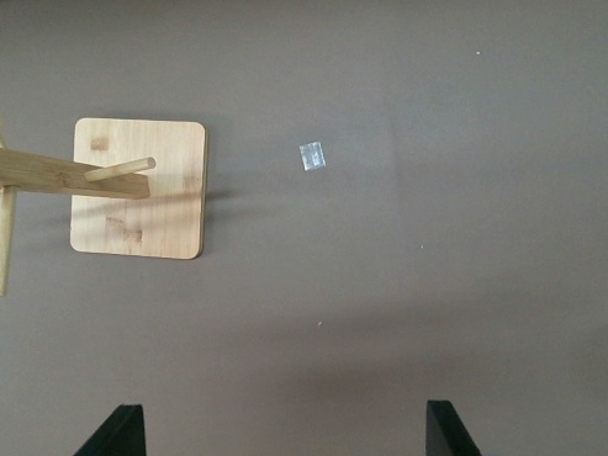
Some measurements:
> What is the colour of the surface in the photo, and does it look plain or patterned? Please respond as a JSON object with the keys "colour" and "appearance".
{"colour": "grey", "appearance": "plain"}
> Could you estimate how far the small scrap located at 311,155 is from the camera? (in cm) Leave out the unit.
54.7
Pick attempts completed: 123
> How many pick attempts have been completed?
A total of 123 pick attempts have been completed.
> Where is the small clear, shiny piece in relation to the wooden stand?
The small clear, shiny piece lies on the grey surface to the right of the wooden stand.
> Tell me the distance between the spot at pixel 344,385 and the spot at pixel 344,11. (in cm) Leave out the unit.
42.6
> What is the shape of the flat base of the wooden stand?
The base is a square with rounded corners.
